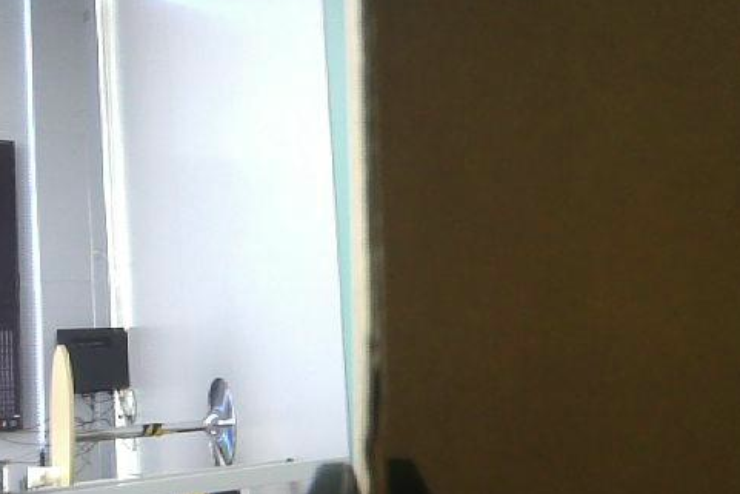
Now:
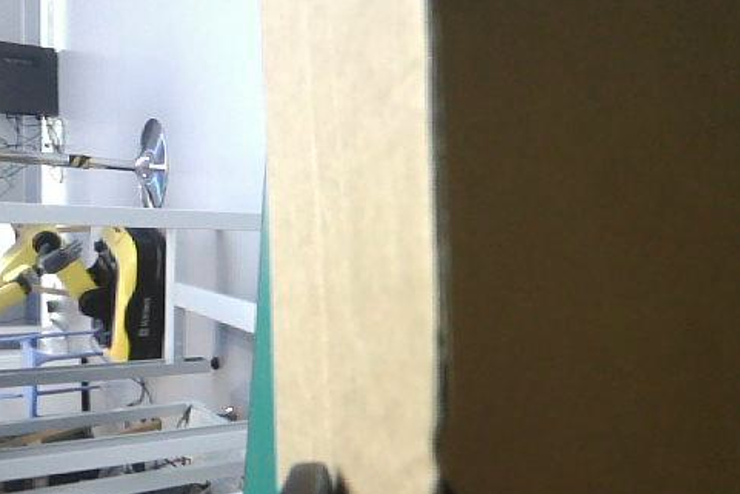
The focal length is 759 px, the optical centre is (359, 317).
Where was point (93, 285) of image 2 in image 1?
out of view
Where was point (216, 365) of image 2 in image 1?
out of view
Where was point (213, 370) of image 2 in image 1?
out of view
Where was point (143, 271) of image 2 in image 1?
out of view
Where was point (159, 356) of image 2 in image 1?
out of view
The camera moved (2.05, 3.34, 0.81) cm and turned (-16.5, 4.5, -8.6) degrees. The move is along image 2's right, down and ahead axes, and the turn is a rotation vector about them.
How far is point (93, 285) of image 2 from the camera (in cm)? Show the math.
Same point in image 1: out of view, so can't triangulate
Depth by eye ≈ 259.1 cm
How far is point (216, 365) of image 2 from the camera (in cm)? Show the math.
Same point in image 1: out of view, so can't triangulate
Depth by eye ≈ 246.8 cm
